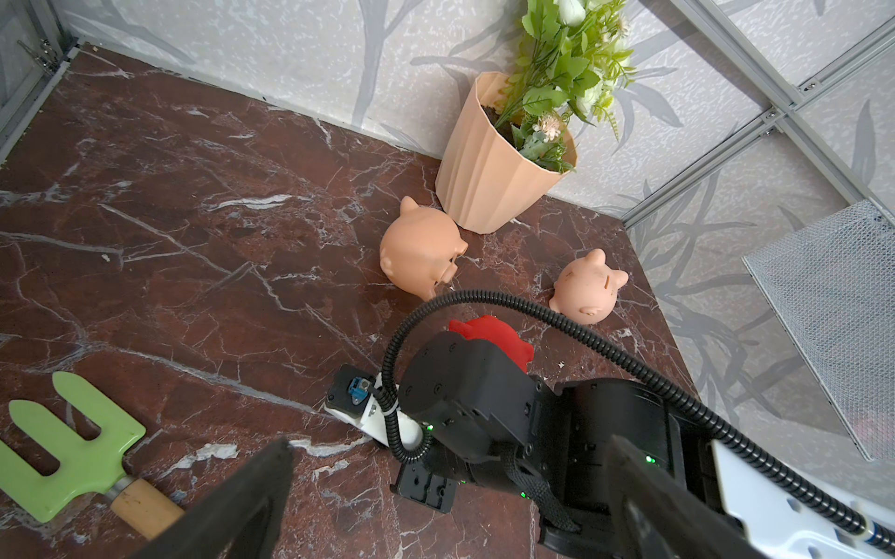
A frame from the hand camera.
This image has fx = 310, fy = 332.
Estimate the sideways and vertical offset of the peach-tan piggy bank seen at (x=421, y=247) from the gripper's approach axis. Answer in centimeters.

Left: 3.0 cm and down: 5.6 cm.

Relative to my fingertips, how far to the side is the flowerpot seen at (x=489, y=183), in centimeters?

Right: 6.7 cm.

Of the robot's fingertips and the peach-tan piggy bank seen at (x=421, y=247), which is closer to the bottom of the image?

The robot's fingertips.

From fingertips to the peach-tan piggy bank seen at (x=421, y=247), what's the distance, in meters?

Approx. 0.308 m.

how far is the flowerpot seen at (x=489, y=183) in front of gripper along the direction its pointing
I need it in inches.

Approx. 16.5 in.

